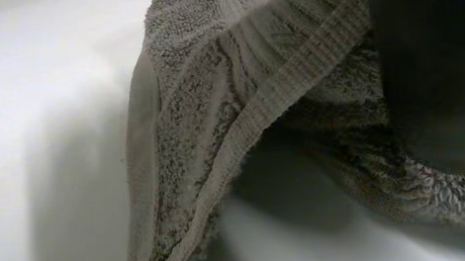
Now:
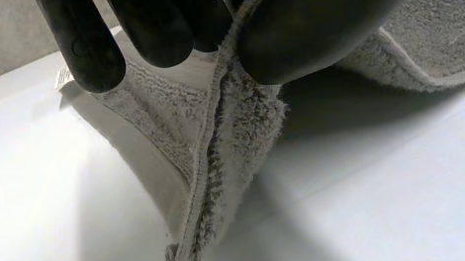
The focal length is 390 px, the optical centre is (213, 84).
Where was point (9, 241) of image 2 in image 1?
out of view
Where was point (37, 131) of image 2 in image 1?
out of view
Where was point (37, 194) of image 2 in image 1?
out of view
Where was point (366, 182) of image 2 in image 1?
out of view
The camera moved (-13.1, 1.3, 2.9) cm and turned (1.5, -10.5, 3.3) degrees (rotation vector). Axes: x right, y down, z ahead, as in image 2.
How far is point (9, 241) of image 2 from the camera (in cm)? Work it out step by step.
Match in image 1: out of view, so can't triangulate
Depth ~ 21.6 cm
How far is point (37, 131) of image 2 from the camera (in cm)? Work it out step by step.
Match in image 1: out of view, so can't triangulate
Depth ~ 34.6 cm
